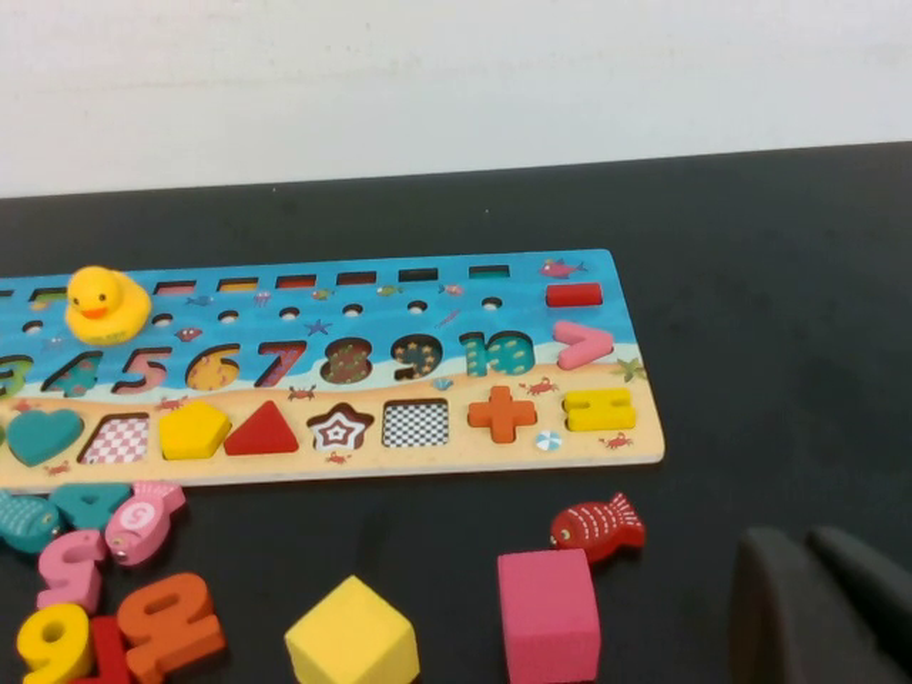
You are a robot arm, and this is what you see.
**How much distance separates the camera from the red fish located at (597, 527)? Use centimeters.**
The red fish located at (597, 527) sits about 38.9 centimeters away.

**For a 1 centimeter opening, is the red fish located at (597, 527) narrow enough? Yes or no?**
no

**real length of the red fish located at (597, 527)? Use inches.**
Maybe 1.6 inches.

